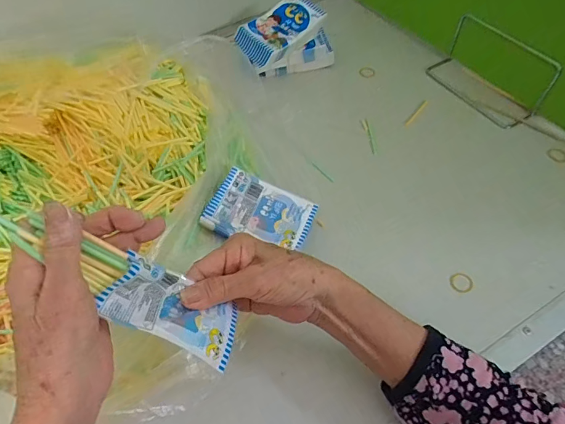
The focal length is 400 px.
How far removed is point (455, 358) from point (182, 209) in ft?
0.874

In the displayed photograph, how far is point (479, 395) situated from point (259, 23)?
500mm

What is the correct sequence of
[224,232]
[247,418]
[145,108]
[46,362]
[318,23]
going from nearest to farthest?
[46,362] < [247,418] < [224,232] < [145,108] < [318,23]

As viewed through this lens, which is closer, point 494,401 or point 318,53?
point 494,401

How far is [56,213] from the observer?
0.234 meters

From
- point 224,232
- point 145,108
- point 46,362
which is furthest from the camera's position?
point 145,108

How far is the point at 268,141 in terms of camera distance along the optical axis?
1.666ft

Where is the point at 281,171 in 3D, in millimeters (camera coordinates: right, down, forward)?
(-2, -51, 490)

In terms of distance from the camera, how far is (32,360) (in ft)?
0.663

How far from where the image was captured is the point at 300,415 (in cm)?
34.3

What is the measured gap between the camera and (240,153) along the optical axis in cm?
48.5

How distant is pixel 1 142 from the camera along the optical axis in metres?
0.453

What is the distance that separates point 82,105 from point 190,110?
134 mm

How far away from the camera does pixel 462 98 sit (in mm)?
572

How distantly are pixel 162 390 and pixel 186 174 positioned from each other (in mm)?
225

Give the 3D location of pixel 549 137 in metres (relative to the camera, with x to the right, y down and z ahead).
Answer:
(0.334, -0.094, 0.519)

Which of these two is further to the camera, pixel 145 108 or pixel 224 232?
pixel 145 108

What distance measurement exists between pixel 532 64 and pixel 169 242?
49.4 cm

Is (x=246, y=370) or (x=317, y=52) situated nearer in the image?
(x=246, y=370)

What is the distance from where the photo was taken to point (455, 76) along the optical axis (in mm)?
584

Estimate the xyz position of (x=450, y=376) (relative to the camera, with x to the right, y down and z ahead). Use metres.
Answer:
(0.122, 0.120, 0.297)

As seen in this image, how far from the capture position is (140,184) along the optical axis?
43.1cm

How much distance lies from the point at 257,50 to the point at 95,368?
44.4 centimetres
